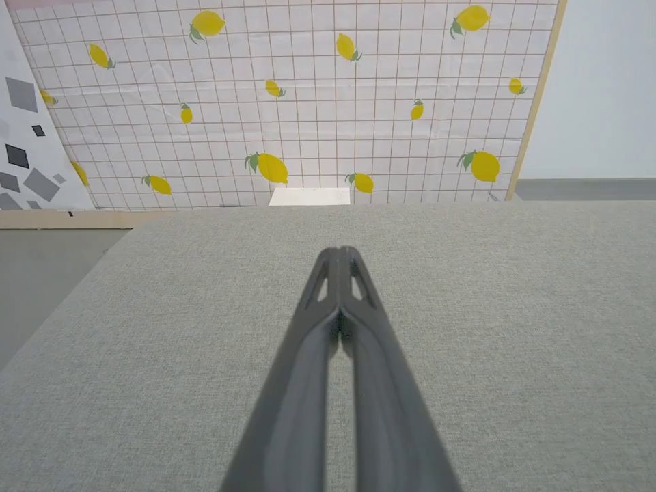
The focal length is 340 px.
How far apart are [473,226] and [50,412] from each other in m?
0.408

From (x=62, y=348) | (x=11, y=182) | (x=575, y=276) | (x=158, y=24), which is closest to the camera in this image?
(x=62, y=348)

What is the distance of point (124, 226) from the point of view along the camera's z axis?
3.285ft

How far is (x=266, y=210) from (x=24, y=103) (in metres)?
0.827

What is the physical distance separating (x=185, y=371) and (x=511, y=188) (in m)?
0.921

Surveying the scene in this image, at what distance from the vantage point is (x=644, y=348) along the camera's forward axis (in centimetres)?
23.7

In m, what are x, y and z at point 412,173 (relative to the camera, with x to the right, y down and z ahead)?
(0.222, -0.193, 0.888)

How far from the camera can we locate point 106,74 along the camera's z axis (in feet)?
2.481

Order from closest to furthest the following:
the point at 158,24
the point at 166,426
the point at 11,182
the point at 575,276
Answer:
the point at 166,426 → the point at 575,276 → the point at 158,24 → the point at 11,182

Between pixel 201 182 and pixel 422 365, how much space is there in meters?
0.840

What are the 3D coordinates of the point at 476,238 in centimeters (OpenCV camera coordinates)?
(15.7, -0.9, 35.6)

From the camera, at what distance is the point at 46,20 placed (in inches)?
27.07

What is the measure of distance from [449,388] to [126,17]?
909mm

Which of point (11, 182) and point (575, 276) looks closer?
point (575, 276)

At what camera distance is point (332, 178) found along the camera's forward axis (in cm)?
90.2

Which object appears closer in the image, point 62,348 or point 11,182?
point 62,348

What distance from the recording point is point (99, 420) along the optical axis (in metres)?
0.221

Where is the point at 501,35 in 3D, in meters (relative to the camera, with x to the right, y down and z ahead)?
(0.372, -0.452, 0.696)

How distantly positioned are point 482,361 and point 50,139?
1.097 metres

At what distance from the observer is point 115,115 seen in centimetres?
81.4

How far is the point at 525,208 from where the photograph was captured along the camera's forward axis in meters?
0.400

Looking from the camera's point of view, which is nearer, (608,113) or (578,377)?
(578,377)

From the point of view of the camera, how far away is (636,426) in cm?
19.4
